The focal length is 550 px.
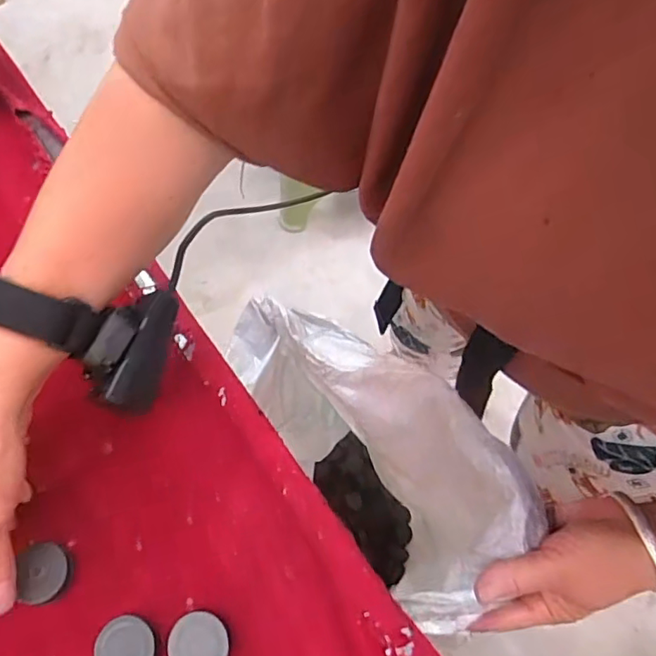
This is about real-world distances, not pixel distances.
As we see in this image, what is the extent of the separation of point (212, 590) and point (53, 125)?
419mm

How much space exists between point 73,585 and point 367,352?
297mm

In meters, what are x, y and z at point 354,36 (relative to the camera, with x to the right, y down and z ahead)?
(0.009, -0.112, 0.215)

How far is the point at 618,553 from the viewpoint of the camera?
13.11 inches

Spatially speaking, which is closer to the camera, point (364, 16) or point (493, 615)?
point (364, 16)

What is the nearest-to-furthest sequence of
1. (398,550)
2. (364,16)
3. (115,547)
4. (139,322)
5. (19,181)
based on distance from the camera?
(364,16), (139,322), (115,547), (19,181), (398,550)

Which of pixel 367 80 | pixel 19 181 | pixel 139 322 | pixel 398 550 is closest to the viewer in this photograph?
pixel 367 80

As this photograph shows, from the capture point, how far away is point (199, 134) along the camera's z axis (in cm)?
27.2

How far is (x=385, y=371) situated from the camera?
0.47 m

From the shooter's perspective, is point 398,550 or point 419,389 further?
point 398,550

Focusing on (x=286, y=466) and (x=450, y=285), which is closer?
(x=450, y=285)

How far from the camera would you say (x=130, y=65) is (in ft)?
0.83

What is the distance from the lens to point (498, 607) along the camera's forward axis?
35.0 cm

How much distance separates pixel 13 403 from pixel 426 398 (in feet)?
1.00

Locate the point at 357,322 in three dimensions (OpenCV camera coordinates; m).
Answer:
(0.062, -0.011, 1.252)

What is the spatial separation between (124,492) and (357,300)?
96.0cm

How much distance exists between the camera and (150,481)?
0.34 meters

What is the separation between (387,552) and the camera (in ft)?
3.04

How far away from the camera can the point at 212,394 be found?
0.37 metres

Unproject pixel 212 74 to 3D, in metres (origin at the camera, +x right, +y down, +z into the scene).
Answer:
(-0.051, -0.110, 0.235)

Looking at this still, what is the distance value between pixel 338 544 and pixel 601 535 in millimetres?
153

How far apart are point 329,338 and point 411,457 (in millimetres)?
137

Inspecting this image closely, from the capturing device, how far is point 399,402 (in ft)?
1.52
